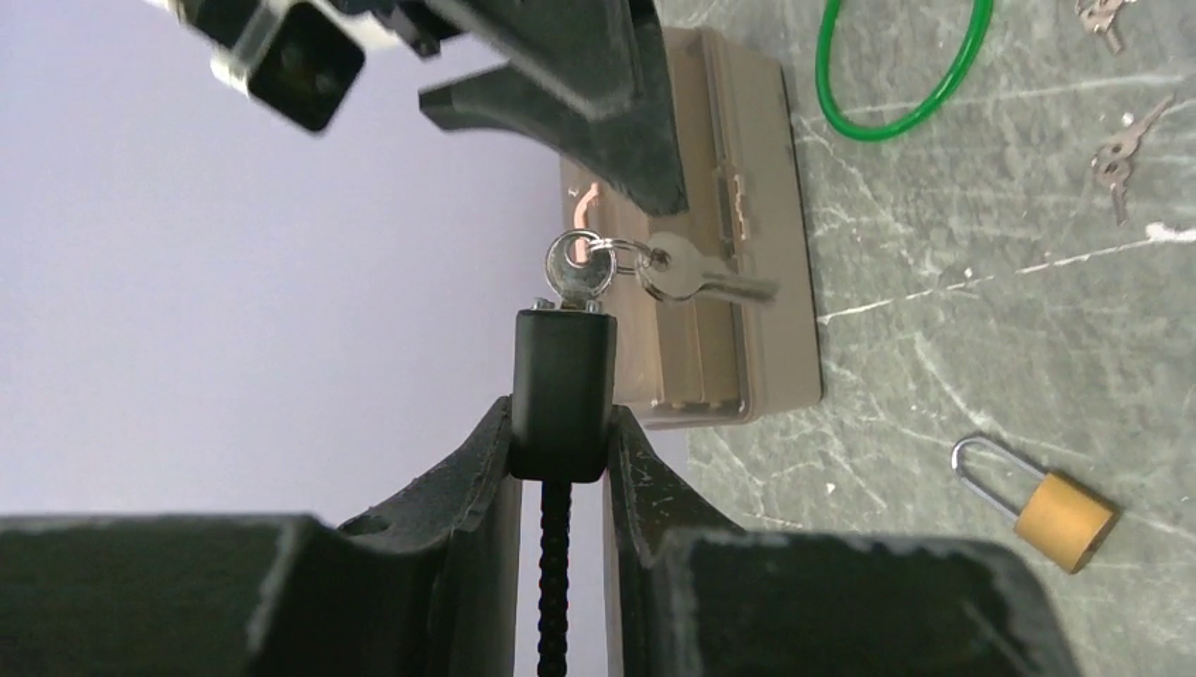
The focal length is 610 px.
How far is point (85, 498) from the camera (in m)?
0.583
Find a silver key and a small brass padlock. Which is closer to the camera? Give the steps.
Silver key: pixel (578, 281), depth: about 12.2 cm
Small brass padlock: pixel (1065, 521), depth: about 42.2 cm
Comparison: 12.2 < 42.2
Closer to the camera: silver key
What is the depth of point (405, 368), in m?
0.742
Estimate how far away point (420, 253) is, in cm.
76.8
